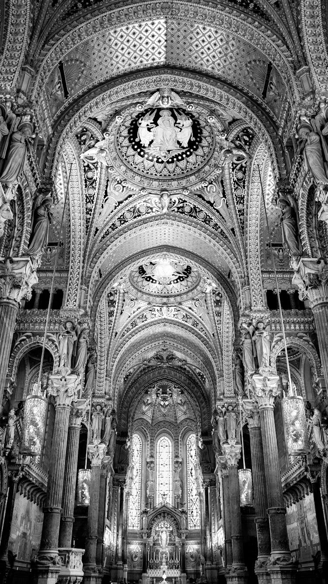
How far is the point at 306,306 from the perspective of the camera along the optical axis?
16875 mm

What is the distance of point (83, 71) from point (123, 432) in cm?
2357

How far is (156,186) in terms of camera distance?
713 inches

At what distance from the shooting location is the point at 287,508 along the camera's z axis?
62.2ft

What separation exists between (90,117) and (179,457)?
27.3m

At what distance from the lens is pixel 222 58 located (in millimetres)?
12961

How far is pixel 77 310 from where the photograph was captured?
53.9 ft

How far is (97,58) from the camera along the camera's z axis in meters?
12.8

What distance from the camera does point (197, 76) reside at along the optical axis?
13.4m

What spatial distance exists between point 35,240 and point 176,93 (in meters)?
7.36

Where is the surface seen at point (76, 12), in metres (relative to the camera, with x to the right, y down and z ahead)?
(-1.99, -6.33, 11.57)

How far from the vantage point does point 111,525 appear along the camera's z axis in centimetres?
2855

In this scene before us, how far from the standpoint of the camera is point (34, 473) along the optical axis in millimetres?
17031

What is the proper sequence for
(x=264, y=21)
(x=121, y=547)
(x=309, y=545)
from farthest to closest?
(x=121, y=547)
(x=309, y=545)
(x=264, y=21)

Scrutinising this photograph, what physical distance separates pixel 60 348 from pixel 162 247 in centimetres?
728

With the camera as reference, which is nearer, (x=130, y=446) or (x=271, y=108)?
(x=271, y=108)

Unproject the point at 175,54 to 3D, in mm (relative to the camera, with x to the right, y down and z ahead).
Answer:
(292, -6216, 13367)

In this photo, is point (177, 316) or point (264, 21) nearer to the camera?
point (264, 21)

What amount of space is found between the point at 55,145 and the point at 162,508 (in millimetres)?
28540

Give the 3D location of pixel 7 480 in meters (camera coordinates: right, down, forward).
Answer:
(-3.93, 4.71, 12.79)

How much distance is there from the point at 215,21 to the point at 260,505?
13044 mm

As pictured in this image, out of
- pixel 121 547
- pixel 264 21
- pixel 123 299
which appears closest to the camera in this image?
pixel 264 21

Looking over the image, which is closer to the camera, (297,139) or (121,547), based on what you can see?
(297,139)
